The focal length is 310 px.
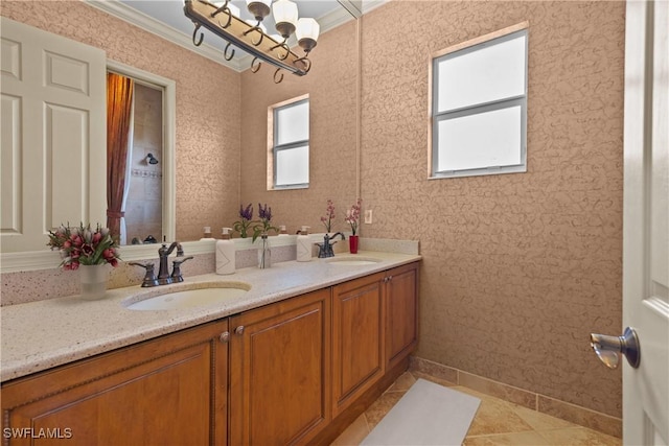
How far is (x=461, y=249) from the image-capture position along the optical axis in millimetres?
2109

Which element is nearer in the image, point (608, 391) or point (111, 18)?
point (111, 18)

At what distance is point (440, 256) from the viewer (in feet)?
7.22

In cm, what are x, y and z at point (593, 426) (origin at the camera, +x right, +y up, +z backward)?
(143, -112, -169)

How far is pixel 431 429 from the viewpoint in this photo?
1.67 m

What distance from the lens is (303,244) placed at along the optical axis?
6.66 ft

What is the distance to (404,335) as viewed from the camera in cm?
211

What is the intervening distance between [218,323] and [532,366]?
189cm

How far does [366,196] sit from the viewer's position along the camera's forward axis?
2543 mm

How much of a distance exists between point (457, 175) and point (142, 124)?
1.84m

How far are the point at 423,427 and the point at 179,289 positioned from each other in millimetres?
1487

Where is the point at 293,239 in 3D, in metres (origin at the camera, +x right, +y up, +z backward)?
(-0.28, -0.11, -2.06)

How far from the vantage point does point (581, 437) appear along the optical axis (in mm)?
1641

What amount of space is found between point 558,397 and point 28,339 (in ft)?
7.95

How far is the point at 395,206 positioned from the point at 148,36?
1803 mm

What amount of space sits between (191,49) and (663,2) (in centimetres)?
158

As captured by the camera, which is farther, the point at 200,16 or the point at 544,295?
the point at 544,295

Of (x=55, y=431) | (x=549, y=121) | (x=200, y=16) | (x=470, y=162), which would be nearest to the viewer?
(x=55, y=431)

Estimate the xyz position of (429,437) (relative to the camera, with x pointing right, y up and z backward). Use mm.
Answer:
(500, -1133, -1618)

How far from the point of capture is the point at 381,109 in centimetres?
244

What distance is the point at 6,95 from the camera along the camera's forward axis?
0.95m

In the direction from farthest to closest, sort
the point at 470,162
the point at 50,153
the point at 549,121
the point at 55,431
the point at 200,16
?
the point at 470,162 > the point at 549,121 > the point at 200,16 > the point at 50,153 > the point at 55,431

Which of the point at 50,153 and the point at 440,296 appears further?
the point at 440,296
